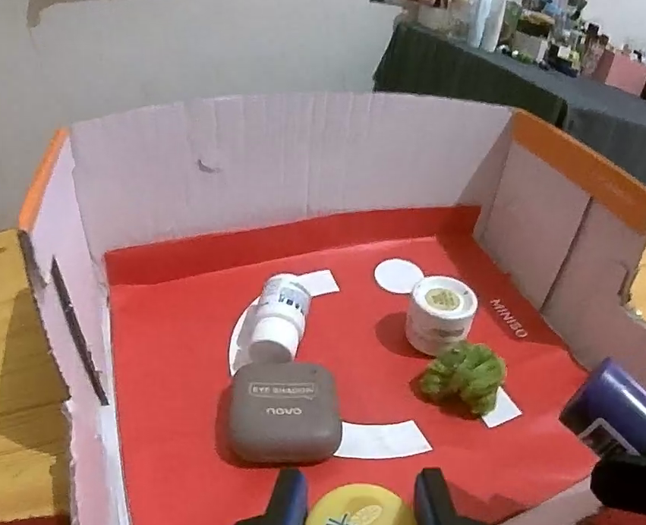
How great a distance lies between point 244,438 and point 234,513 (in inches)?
1.23

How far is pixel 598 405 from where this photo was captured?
11.6cm

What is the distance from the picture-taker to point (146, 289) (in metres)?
0.269

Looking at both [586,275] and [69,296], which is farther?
[586,275]

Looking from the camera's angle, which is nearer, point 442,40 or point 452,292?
point 452,292

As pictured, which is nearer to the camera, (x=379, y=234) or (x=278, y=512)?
(x=278, y=512)

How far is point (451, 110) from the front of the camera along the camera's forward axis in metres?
0.282

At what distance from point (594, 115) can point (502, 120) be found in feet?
2.083

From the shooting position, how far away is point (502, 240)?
324 millimetres

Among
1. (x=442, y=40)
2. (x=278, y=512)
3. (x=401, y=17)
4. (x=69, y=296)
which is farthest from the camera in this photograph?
(x=401, y=17)

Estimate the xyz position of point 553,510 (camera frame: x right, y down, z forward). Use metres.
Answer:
(0.089, 0.093, 0.145)

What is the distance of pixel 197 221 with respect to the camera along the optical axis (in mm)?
268

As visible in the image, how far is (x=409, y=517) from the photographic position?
100 mm

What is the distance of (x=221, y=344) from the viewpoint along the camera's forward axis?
0.241 meters

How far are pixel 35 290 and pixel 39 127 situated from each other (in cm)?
117.3

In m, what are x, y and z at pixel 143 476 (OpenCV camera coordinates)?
(-0.079, 0.087, 0.173)

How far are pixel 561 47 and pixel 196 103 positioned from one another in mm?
1255

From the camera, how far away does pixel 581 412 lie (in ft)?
0.392

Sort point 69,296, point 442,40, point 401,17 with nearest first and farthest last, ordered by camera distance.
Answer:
point 69,296, point 442,40, point 401,17

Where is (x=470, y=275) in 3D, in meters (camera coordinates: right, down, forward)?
(0.099, 0.006, 0.306)

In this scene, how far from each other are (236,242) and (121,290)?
7.6cm

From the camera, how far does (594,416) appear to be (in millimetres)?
116

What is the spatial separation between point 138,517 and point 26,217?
4.82 inches
